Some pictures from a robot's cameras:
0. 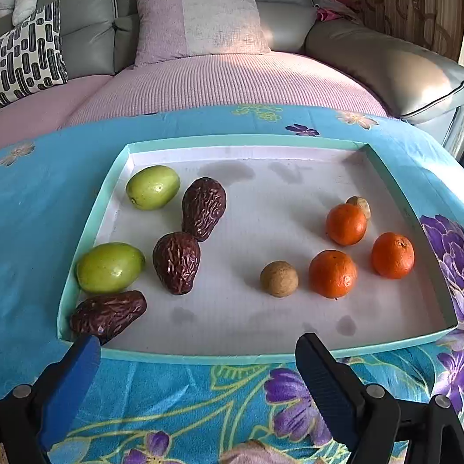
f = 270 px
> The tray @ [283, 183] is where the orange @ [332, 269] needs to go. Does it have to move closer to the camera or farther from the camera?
farther
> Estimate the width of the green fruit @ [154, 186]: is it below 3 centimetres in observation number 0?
nope
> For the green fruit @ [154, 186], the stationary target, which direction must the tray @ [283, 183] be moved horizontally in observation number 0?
left
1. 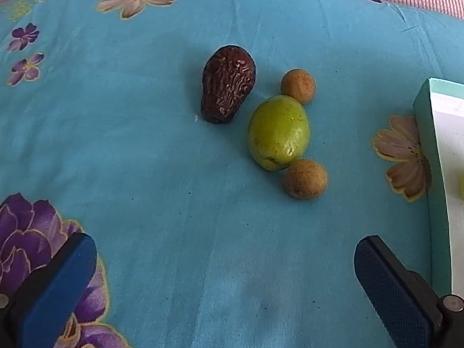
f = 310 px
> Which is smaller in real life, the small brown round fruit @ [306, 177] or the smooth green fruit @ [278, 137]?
the small brown round fruit
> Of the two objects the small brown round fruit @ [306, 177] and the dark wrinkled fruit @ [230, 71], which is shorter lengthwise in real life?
the small brown round fruit
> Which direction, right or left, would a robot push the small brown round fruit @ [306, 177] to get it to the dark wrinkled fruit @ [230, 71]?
left
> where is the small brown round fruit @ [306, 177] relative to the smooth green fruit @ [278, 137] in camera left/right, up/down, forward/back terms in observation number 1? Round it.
right 1 centimetre, down 2 centimetres, back 1 centimetre
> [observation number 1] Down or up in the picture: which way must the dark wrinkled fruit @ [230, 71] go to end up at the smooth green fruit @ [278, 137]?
down
